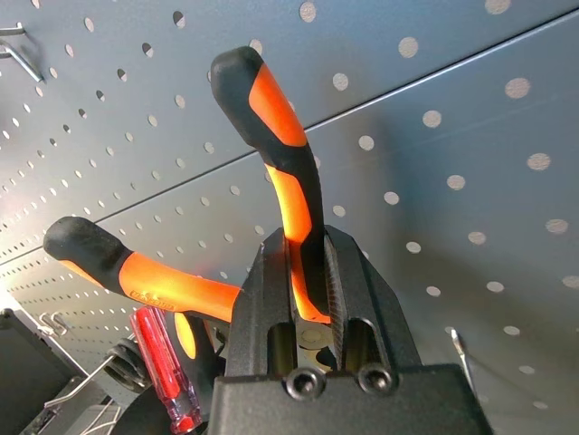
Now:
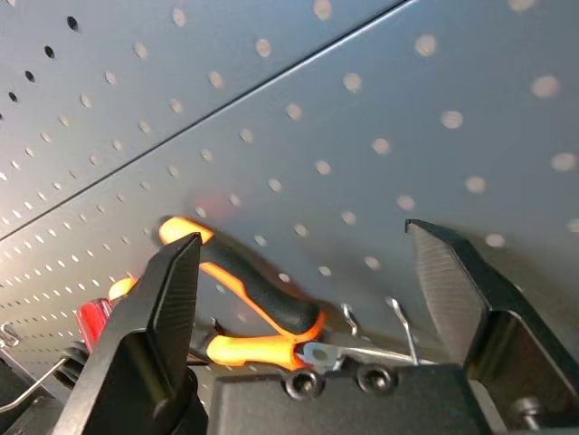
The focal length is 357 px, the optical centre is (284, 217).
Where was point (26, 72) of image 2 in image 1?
[97, 91]
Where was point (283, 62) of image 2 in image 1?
[361, 97]
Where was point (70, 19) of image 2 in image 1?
[145, 45]
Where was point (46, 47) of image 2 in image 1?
[118, 70]
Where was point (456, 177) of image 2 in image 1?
[537, 218]
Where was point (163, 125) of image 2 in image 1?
[228, 148]
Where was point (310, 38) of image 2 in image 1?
[393, 75]
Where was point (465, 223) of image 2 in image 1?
[541, 263]
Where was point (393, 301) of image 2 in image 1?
[453, 330]
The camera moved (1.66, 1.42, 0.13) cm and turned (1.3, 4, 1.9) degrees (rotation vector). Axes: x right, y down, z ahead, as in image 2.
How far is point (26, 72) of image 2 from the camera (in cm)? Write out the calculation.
In image 1: (97, 91)
Lens distortion: small
Corrected for the turn = (97, 91) rotated by (-1.3, -4, -1.9) degrees = (61, 102)
Shift in x = 61 - 26 = 35 px
Pixels from centre = 61 - 284 = -223 px
Depth = (focal length × move right - pixels from centre × move ahead) / shift = (357 × 1.66 - (-223) × 0.13) / 35 = (592.62 - (-28.99)) / 35 = 621.61 / 35 = 17.8 cm
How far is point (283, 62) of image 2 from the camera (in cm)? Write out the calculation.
In image 1: (361, 97)
Lens distortion: small
Corrected for the turn = (361, 97) rotated by (-1.3, -4, -1.9) degrees = (331, 105)
Shift in x = 331 - 283 = 48 px
Pixels from centre = 331 - 284 = 47 px
Depth = (focal length × move right - pixels from centre × move ahead) / shift = (357 × 1.66 - 47 × 0.13) / 48 = (592.62 - 6.11) / 48 = 586.51 / 48 = 12.2 cm
